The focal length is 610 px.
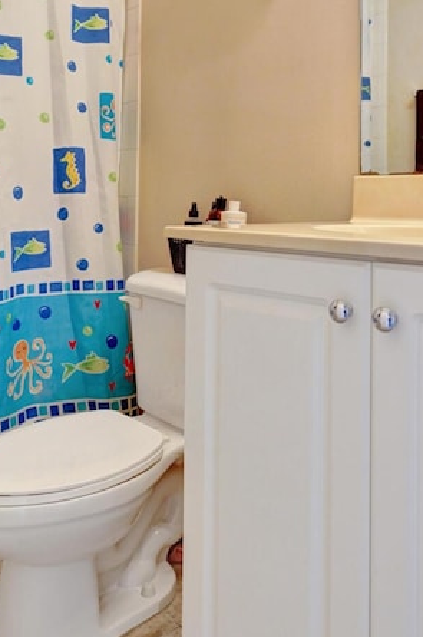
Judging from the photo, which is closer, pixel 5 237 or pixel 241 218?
pixel 241 218

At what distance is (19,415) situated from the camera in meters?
1.78

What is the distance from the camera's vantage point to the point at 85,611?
145cm

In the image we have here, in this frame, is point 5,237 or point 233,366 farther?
point 5,237

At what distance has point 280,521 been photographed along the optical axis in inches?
34.5

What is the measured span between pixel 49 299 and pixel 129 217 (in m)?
0.36

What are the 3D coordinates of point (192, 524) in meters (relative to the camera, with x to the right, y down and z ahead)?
(-0.03, 0.30, 1.02)

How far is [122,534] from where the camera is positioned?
1393mm

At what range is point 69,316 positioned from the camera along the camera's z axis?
1.83 m

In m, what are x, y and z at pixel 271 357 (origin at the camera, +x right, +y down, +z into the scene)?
(0.08, 0.05, 0.85)

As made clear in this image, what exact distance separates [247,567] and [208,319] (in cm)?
34

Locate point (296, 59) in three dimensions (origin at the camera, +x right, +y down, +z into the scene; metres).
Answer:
(0.20, -0.62, 1.38)

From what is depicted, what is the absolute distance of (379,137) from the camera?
1261mm

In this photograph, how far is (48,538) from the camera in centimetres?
125

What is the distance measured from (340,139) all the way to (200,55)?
540mm

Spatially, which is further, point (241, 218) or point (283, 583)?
point (241, 218)

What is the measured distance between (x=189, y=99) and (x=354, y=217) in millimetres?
655

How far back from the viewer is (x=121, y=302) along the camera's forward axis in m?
1.89

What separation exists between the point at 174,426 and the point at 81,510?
15.9 inches

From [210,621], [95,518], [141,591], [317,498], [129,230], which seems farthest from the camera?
[129,230]

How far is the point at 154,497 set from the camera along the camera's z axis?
1.63 m

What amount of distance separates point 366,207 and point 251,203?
35 centimetres

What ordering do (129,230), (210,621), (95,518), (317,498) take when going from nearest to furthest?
(317,498), (210,621), (95,518), (129,230)
